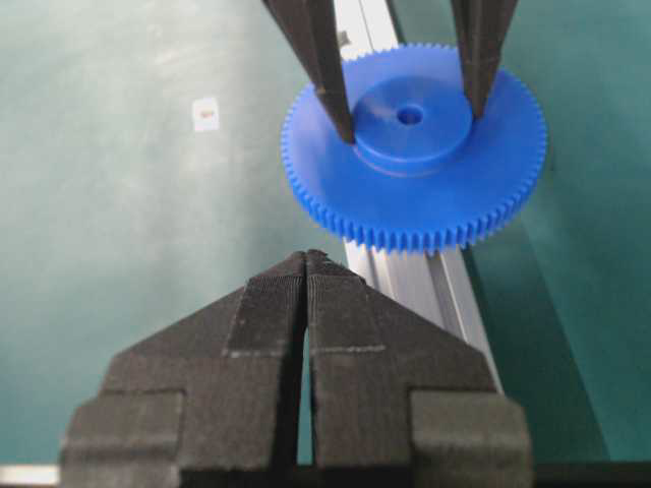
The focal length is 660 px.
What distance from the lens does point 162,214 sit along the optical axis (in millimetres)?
425

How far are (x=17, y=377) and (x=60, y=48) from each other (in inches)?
11.35

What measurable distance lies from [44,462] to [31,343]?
2.92 inches

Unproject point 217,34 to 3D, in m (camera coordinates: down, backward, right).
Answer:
(-0.171, -0.514, -0.081)

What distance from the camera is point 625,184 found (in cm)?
38.7

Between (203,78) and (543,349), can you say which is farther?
(203,78)

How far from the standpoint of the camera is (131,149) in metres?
0.461

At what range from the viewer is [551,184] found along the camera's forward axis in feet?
1.292

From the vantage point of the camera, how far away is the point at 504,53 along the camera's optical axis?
18.07 inches

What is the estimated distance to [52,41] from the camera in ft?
1.777

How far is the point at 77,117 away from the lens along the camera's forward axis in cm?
48.7

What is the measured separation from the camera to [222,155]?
1.458 feet

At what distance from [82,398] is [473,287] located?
0.732 feet

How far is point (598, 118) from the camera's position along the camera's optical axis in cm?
41.6

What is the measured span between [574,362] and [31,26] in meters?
0.500

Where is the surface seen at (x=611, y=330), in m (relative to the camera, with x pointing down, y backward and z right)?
(0.040, -0.340, 0.149)

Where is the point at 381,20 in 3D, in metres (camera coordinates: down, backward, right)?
(-0.164, -0.465, 0.043)

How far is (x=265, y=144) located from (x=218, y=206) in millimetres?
57

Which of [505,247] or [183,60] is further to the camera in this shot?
[183,60]

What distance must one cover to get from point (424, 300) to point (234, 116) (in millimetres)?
202

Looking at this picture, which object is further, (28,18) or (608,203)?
(28,18)
